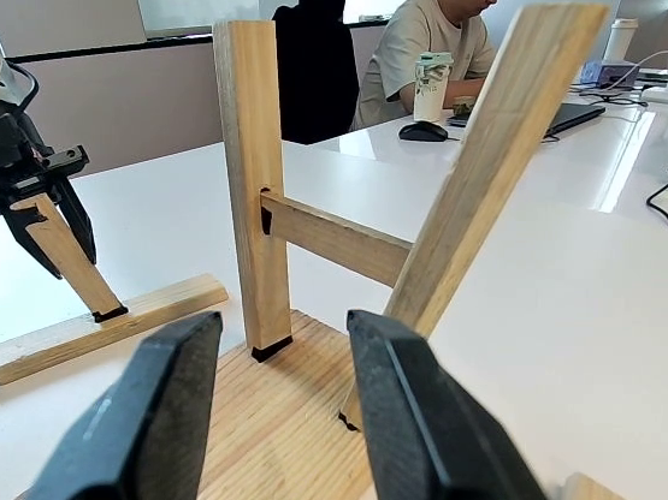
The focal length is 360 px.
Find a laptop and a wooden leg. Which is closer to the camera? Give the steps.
Laptop: pixel (584, 111), depth ≈ 83.3 cm
Wooden leg: pixel (244, 45), depth ≈ 19.2 cm
Depths: 19.2 < 83.3
Closer to the camera: wooden leg
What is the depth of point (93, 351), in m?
0.326
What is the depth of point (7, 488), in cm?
22.8
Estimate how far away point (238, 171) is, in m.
0.220
